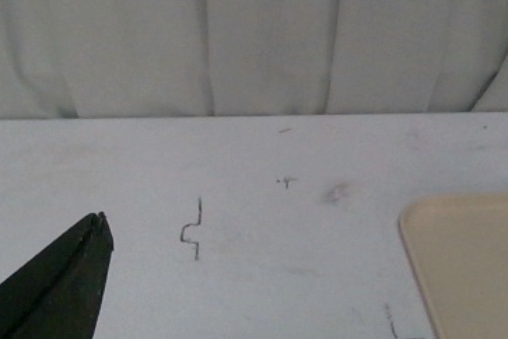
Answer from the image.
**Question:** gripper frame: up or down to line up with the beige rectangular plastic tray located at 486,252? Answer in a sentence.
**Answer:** In gripper coordinates, the vertical direction toward the beige rectangular plastic tray located at 486,252 is down.

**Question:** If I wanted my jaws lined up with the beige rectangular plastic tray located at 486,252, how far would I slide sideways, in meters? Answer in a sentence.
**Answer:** Relative to the jaws, the side-to-side position of the beige rectangular plastic tray located at 486,252 is 0.156 m to the right.

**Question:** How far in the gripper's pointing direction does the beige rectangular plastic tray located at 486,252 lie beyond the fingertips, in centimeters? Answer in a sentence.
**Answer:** Along where the gripper points, the separation between its tips and the beige rectangular plastic tray located at 486,252 is 23.8 cm.

